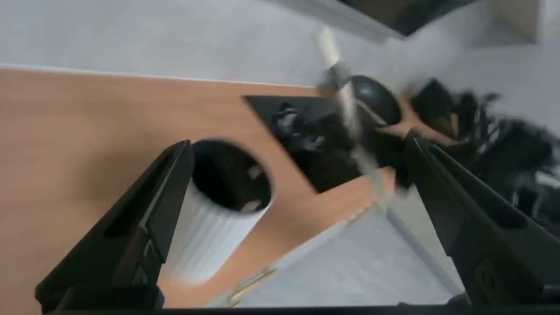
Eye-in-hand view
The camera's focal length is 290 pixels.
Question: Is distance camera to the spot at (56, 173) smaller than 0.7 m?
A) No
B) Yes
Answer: B

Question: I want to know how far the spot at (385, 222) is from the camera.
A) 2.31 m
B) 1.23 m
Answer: A

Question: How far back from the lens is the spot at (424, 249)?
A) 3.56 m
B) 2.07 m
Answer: B

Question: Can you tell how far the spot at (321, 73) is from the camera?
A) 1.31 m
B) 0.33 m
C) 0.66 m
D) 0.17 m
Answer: A

